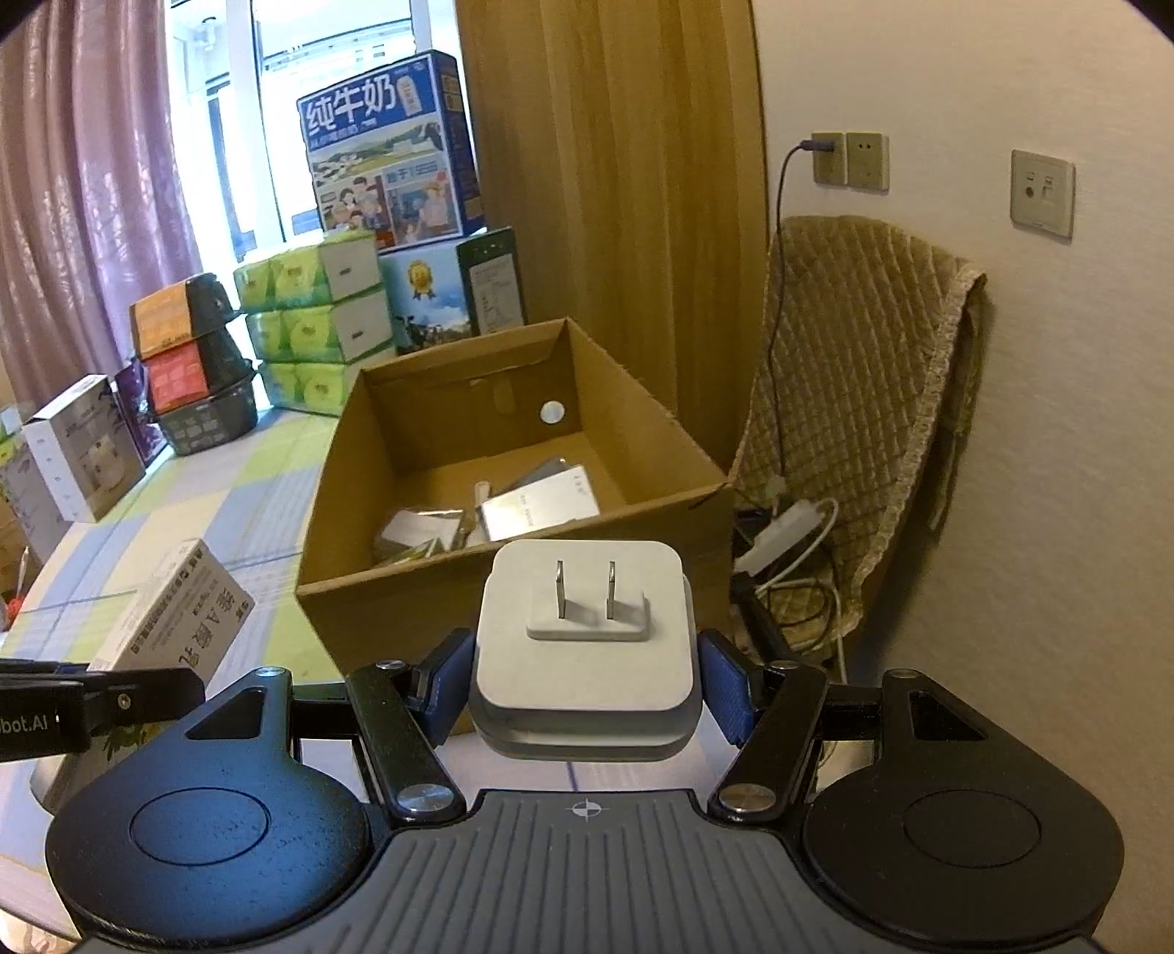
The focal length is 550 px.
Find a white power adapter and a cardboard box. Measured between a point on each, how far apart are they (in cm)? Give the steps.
White power adapter: at (585, 667), depth ≈ 12.1 cm
Cardboard box: at (434, 422), depth ≈ 54.0 cm
Difference in the image plane ≈ 19.6 cm
Depth difference = 54.0 - 12.1 = 41.9 cm
Total distance = √(difference in the image plane² + depth difference²) = √(19.6² + 41.9²) = 46.3 cm
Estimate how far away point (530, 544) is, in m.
0.15
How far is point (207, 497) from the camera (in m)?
0.60
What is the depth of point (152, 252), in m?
1.18
